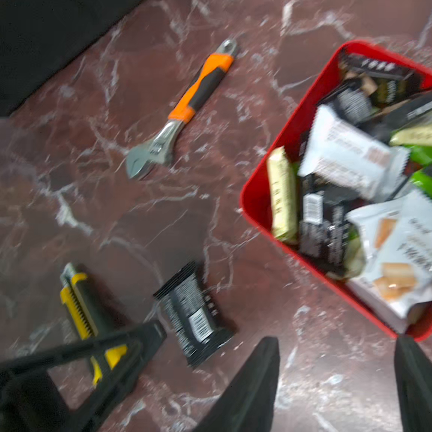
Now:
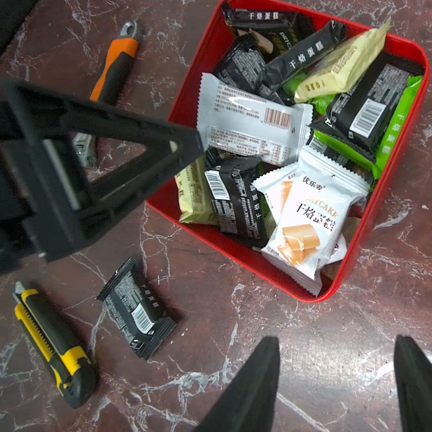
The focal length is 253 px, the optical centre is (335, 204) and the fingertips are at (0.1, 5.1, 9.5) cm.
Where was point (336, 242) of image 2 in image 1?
[428, 284]
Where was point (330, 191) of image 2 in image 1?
out of view
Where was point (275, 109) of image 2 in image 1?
[378, 148]
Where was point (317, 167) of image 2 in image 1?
[424, 211]
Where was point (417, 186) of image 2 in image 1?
out of view
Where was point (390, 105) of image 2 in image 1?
out of view
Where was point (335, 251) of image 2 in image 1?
[424, 293]
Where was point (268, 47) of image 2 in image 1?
[370, 90]
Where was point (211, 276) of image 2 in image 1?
[275, 293]
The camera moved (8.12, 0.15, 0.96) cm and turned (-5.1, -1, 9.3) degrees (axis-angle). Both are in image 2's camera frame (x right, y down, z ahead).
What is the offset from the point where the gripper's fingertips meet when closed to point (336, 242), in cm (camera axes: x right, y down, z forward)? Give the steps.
Same point in image 1: (428, 284)
Lens distortion: small
With the camera's turn undone = (428, 284) rotated by (5.1, 1, -9.3) degrees = (441, 244)
Disparity in x = 441 − 336 = 105 px
Pixels from centre = 441 − 335 = 106 px
Depth = (focal length × move right − pixels from centre × move ahead) / disparity = (253 × 8.12 − 106 × 0.96) / 105 = (2054.36 − 101.76) / 105 = 1952.6 / 105 = 18.6 cm
Right of the camera ≈ 0.1 cm
Down from the camera ≈ 2.5 cm
Offset = (right, down, depth) − fingertips = (0.1, 2.5, 18.6) − (0.1, 5.1, 9.5) = (0.0, -2.6, 9.1) cm
Between the fingers? no
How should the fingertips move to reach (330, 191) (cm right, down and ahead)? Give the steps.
Same point in image 1: out of view, so can't triangulate
Depth ≈ 17.6 cm
Right of the camera = (x − centre x) × depth / focal length = (330 − 335) × 17.6 / 253 = -0.3 cm
Down from the camera = (y − centre y) × depth / focal length = (191 − 204) × 17.6 / 253 = -0.9 cm
Offset = (right, down, depth) − fingertips = (-0.3, -0.9, 17.6) − (0.1, 5.1, 9.5) = (-0.4, -6.0, 8.1) cm
Between the fingers? no
